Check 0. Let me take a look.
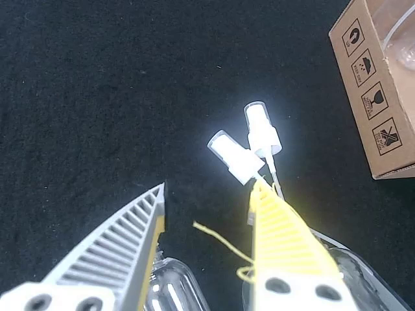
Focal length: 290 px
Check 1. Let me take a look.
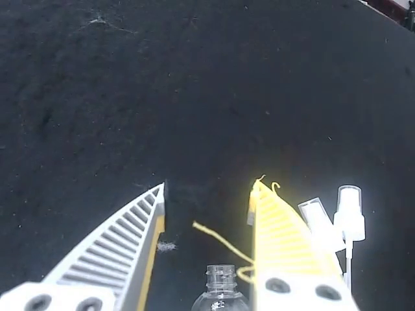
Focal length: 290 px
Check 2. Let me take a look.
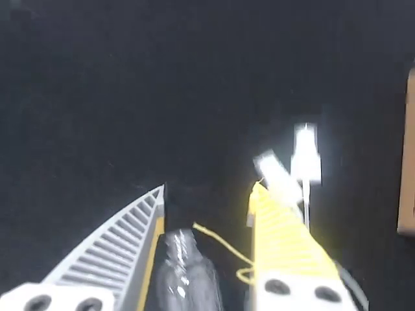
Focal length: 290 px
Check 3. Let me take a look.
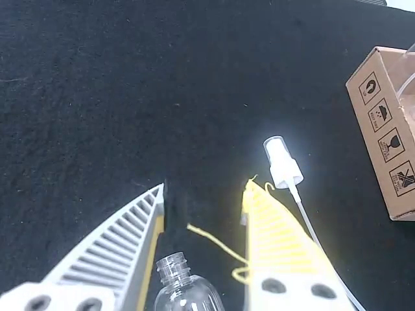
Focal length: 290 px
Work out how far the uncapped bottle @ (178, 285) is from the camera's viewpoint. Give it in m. 0.182
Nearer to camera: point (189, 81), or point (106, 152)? point (106, 152)
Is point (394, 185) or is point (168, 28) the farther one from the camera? point (168, 28)
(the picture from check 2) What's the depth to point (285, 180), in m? 0.234
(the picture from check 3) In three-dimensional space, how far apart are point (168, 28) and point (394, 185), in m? 0.270
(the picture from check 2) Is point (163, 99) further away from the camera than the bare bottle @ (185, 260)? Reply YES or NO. YES
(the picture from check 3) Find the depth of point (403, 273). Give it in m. 0.229
